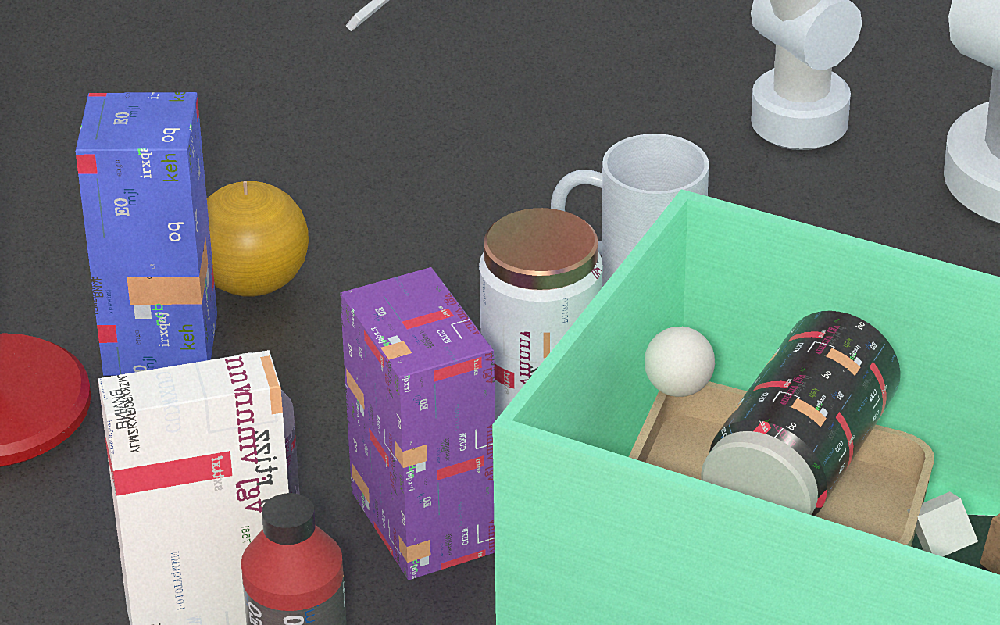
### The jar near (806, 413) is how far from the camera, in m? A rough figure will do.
Roughly 1.6 m

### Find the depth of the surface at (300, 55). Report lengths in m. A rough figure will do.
Roughly 2.2 m

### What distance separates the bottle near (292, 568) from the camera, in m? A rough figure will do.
Roughly 1.6 m

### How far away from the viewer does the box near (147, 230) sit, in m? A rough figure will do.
Roughly 1.8 m

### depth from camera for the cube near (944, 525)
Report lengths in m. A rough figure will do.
Roughly 1.6 m

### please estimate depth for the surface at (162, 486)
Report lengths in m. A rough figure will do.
Roughly 1.6 m

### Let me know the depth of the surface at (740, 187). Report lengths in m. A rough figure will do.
Roughly 2.1 m

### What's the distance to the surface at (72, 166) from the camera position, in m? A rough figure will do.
Roughly 2.1 m

